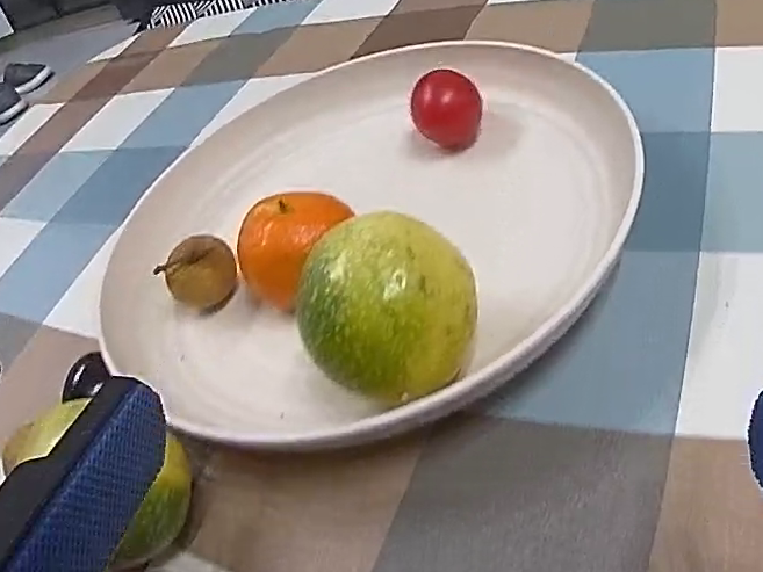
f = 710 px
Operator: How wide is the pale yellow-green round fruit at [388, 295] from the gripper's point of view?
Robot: 52 millimeters
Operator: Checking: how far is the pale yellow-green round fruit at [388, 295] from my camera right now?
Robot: 186 millimeters
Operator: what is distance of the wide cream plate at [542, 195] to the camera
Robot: 274 millimeters
